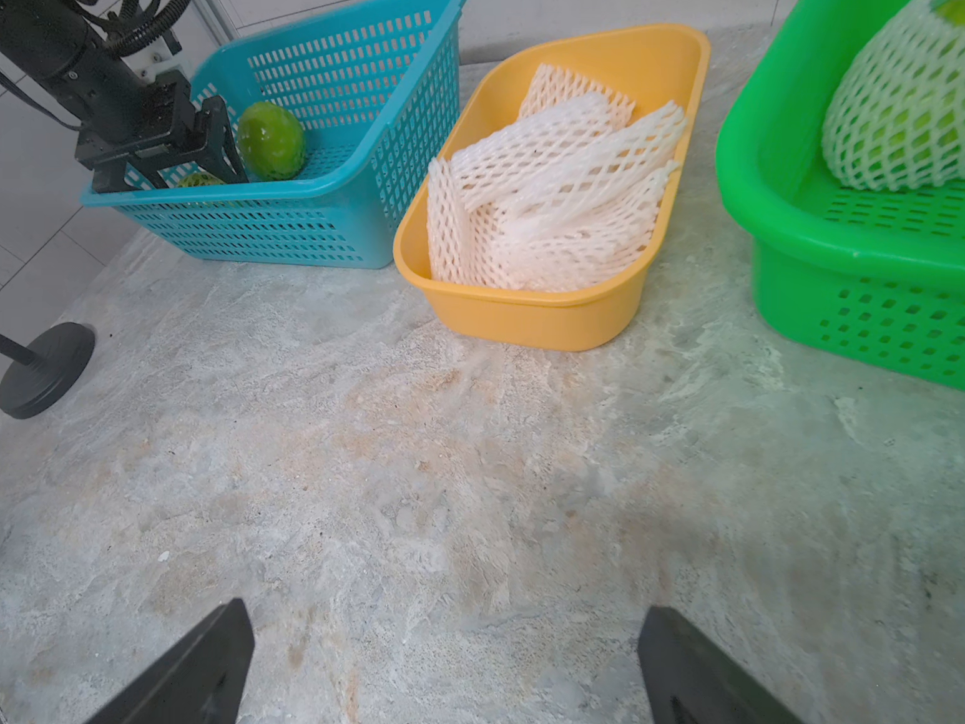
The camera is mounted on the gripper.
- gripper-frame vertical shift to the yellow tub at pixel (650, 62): Up 6 inches.
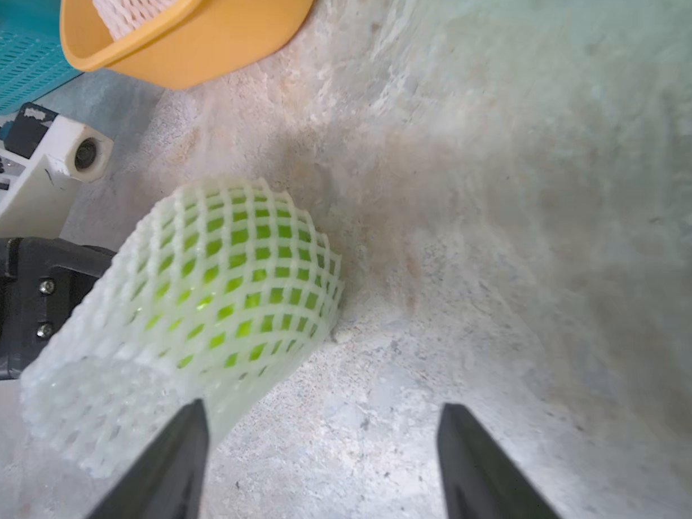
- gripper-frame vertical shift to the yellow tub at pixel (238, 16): Up 3 inches.
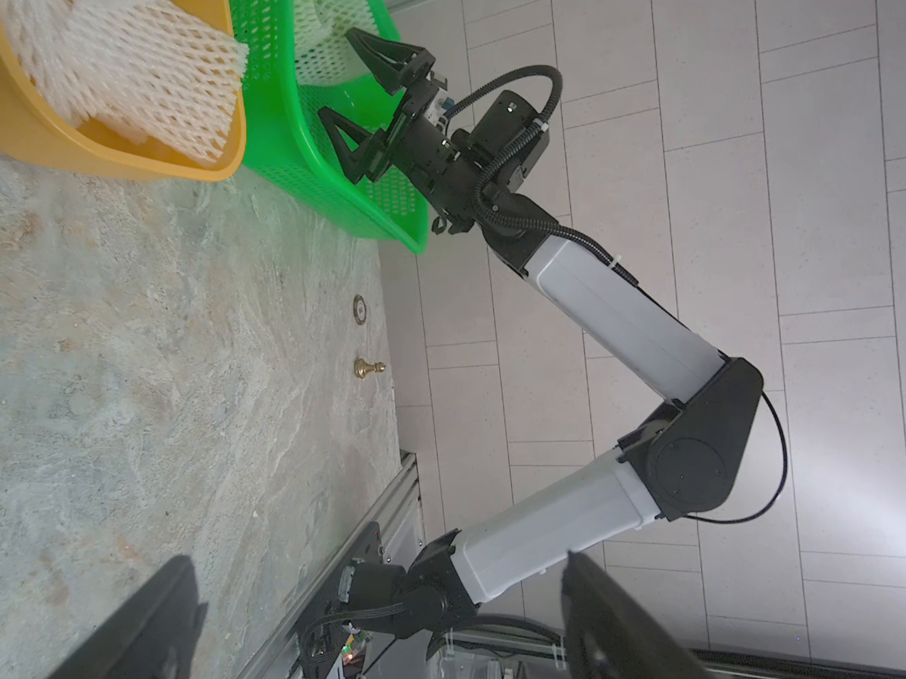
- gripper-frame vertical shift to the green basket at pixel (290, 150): Up 1 inch.
